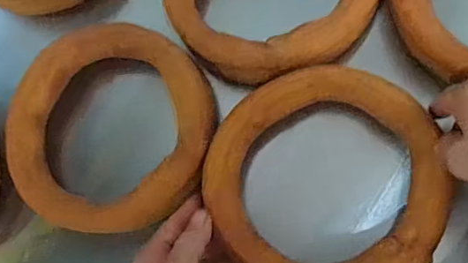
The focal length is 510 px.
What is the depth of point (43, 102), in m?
0.414
